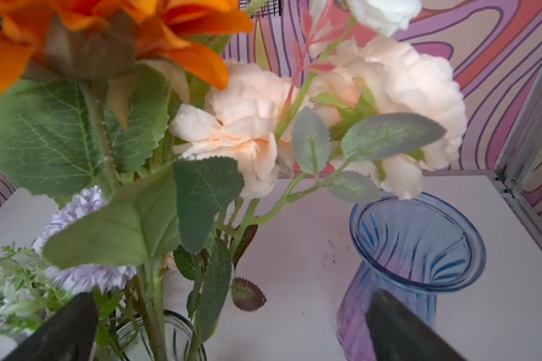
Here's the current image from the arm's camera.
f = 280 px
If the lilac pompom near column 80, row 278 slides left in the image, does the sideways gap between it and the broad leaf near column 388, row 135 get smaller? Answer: no
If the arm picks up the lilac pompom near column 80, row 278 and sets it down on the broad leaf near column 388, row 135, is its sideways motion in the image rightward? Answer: yes
